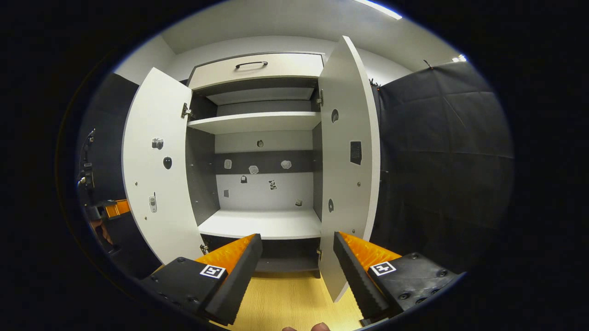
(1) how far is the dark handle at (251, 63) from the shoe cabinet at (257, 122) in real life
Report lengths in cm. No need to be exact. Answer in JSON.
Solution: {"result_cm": 21}
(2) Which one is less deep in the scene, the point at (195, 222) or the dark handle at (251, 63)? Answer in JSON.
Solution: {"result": "dark handle at (251, 63)"}
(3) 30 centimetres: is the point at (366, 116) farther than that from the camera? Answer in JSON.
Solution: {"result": false}
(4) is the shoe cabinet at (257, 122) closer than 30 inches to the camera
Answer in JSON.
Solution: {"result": true}
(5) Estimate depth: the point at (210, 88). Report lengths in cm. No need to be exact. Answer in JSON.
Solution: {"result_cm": 32}
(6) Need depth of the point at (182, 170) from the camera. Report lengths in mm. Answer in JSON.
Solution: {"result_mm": 317}
